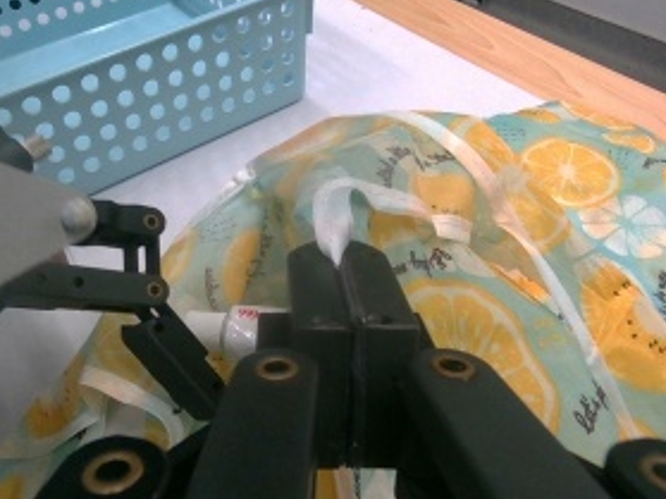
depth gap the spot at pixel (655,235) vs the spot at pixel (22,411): 5 cm
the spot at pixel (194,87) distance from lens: 28 cm
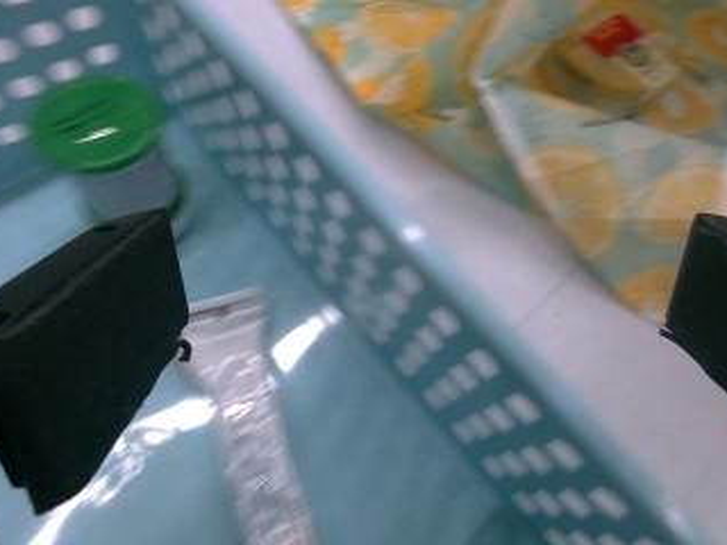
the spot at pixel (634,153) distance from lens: 20 cm
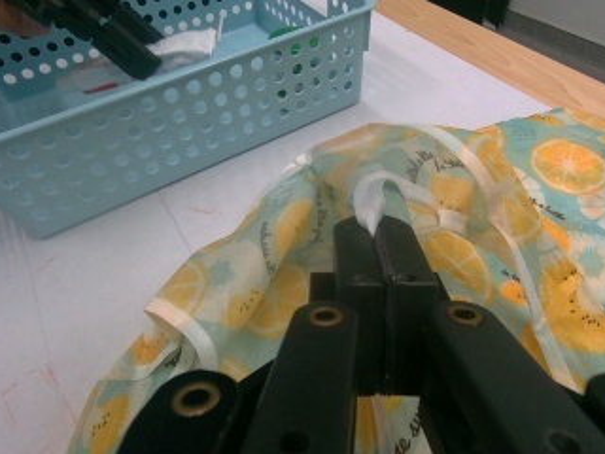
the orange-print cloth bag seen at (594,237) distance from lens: 23 cm
